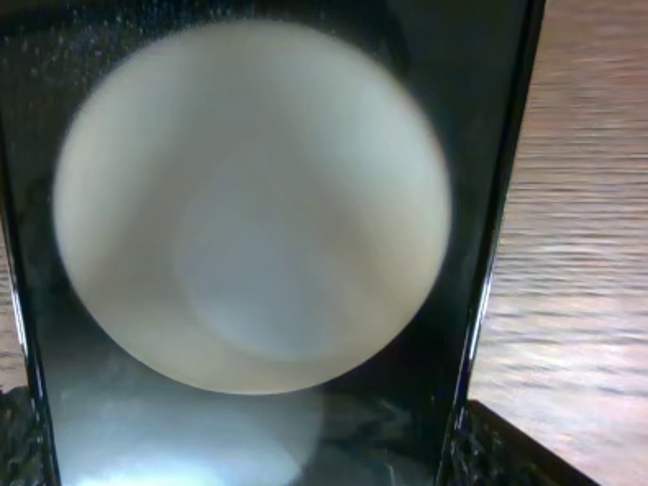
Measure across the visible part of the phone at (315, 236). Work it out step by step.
Actual size: about 7.1 cm
Opposite edges: (5, 236), (496, 236)
Size in the image = 496 - 5 = 491 px
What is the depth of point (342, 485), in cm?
9.4
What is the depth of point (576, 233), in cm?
12.5
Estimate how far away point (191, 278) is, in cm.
7.9
